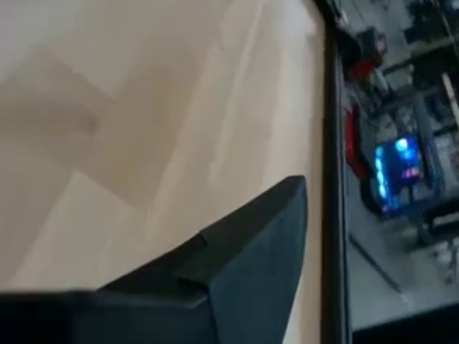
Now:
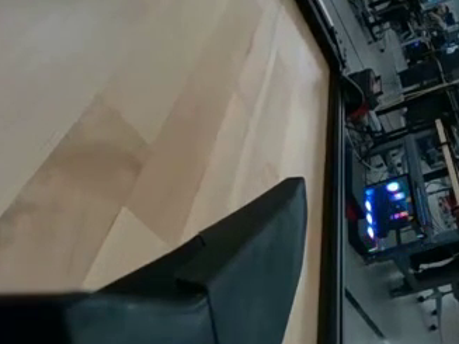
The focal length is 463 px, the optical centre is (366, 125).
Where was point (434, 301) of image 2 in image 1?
[449, 254]
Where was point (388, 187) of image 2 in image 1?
[397, 146]
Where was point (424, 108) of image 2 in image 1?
[431, 64]
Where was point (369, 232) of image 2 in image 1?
[381, 191]
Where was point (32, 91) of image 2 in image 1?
out of view
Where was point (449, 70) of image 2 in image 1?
[456, 25]
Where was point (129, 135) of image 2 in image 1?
[83, 89]
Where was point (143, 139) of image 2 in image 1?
[102, 94]
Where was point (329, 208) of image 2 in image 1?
[328, 165]
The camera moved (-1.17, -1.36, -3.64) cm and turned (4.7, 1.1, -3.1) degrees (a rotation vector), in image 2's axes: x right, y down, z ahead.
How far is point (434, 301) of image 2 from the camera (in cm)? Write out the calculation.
Match in image 1: (449, 254)
Lens distortion: small
Without the rotation = (449, 254) rotated by (-4.7, -1.1, 3.1) degrees = (434, 300)
Parallax in y = 300 - 301 = -1 px, too small to triangulate
Depth ≈ 447.0 cm
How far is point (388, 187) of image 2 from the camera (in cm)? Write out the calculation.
Match in image 1: (397, 146)
Lens distortion: small
Without the rotation = (397, 146) rotated by (-4.7, -1.1, 3.1) degrees = (386, 186)
Parallax in x = 386 - 388 = -2 px, too small to triangulate
Depth ≈ 343.1 cm
